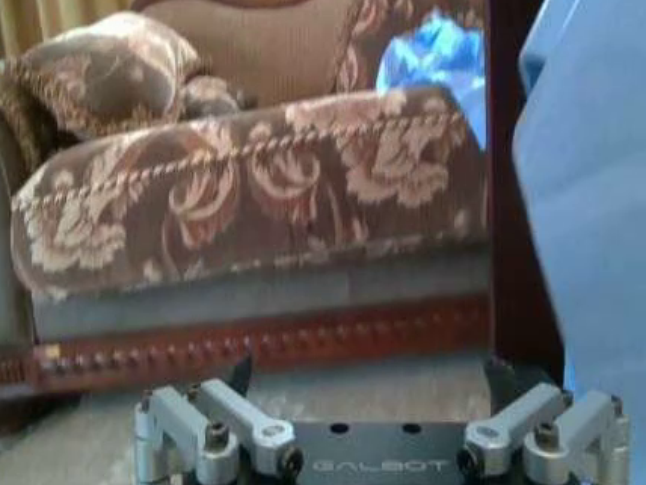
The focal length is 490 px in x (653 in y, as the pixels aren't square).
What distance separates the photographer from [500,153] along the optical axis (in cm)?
57.9

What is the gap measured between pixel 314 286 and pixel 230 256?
0.605 feet

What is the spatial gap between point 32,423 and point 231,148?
69.6cm

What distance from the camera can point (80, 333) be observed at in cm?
105.2

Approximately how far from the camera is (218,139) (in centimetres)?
91.9

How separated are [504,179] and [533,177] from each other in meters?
0.394

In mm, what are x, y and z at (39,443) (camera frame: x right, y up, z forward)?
(-606, -321, 1083)

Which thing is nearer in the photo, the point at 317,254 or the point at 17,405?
the point at 317,254

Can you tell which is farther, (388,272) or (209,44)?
(209,44)

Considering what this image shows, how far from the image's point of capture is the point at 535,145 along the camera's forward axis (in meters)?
0.212

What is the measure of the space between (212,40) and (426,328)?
1.136 metres

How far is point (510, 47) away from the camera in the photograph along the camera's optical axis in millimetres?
551

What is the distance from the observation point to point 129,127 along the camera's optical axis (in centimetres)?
105.8

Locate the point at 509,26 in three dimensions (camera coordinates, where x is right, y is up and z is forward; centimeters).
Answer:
(21.7, 18.8, 55.0)

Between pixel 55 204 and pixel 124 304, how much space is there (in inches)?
8.00

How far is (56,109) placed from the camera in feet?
3.332

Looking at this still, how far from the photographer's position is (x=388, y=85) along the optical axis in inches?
48.32

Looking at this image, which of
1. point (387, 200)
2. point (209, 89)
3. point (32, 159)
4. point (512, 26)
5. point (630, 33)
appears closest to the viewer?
point (630, 33)

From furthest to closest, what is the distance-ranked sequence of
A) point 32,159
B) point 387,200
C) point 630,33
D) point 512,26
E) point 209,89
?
1. point 209,89
2. point 32,159
3. point 387,200
4. point 512,26
5. point 630,33

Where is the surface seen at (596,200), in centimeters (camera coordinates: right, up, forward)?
(11.4, 1.3, 19.9)

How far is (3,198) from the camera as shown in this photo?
38.84 inches

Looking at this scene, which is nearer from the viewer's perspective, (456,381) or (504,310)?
(504,310)

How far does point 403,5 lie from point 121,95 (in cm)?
82.7
